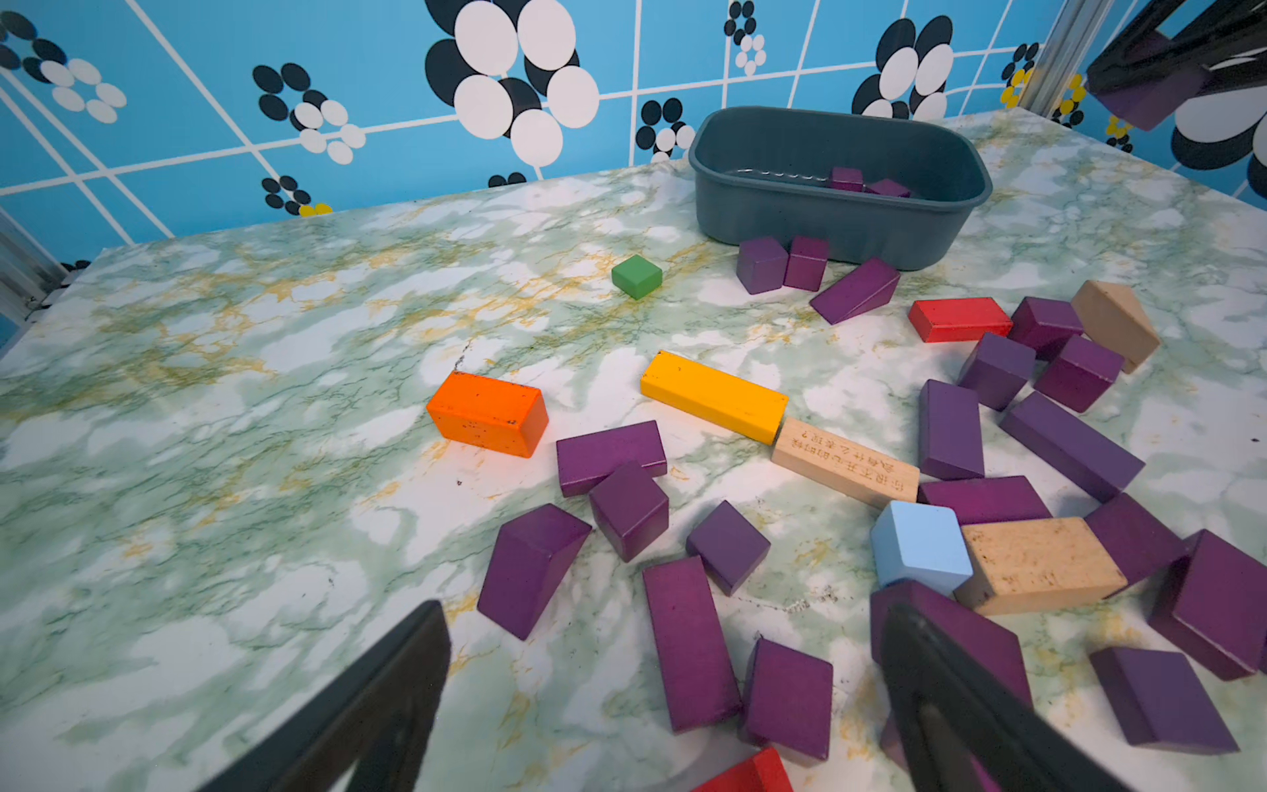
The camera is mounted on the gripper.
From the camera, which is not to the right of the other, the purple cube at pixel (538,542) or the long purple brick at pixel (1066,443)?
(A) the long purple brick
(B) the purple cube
B
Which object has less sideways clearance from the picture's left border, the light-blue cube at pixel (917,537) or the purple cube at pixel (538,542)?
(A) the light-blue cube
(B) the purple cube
B
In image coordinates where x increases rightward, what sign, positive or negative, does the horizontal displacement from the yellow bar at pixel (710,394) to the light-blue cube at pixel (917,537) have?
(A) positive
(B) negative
A
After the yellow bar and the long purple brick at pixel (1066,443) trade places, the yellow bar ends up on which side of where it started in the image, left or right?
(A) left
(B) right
B
